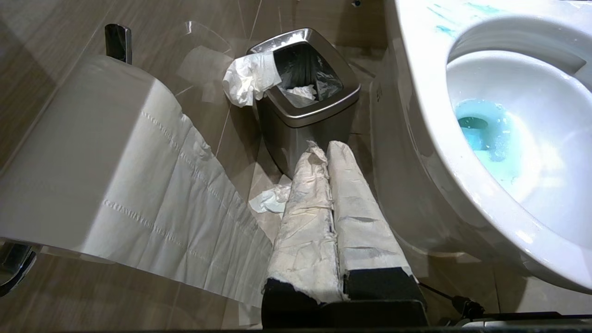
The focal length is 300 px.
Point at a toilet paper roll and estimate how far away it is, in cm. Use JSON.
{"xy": [118, 191], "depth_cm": 16.0}
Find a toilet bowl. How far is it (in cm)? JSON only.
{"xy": [482, 95], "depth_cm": 58.4}
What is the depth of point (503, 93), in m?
0.57
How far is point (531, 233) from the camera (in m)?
0.32
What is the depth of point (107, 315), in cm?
28.7
